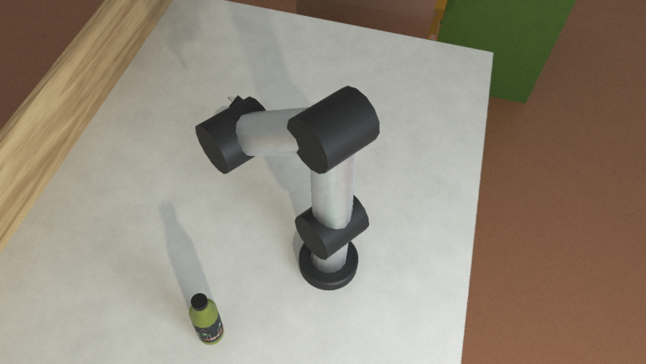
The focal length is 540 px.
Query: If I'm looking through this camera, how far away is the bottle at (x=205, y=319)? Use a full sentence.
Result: Seen from the camera, the bottle at (x=205, y=319) lies at a depth of 1011 mm.
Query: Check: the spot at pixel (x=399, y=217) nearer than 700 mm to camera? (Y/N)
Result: N
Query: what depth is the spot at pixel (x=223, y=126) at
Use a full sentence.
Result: The depth of the spot at pixel (x=223, y=126) is 930 mm.
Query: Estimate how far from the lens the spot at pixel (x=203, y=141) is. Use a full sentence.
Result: From the viewpoint of this photo, the spot at pixel (x=203, y=141) is 971 mm away.
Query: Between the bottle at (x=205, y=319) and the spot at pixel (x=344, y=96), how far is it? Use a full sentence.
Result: A string stretched from the spot at pixel (x=344, y=96) to the bottle at (x=205, y=319) would measure 497 mm.
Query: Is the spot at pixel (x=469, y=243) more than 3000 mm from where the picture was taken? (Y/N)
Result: N
